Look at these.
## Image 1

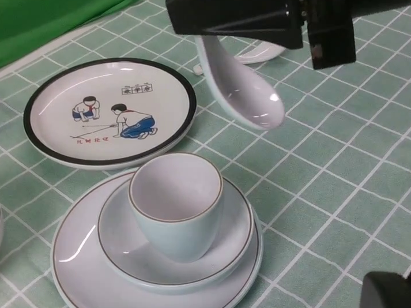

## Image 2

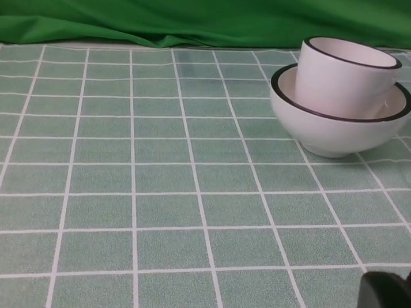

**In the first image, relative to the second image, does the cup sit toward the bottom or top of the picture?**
Bottom.

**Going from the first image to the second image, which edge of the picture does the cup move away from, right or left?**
Left.

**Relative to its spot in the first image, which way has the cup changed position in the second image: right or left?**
Right.

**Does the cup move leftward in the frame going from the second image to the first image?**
Yes.

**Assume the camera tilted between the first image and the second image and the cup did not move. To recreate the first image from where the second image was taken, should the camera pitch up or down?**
Up.

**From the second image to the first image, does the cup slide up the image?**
No.

